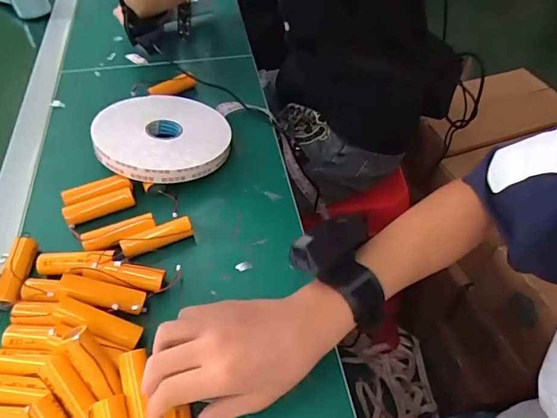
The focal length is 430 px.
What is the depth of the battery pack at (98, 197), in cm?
47.1
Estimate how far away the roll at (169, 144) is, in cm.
52.6
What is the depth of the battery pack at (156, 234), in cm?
44.5
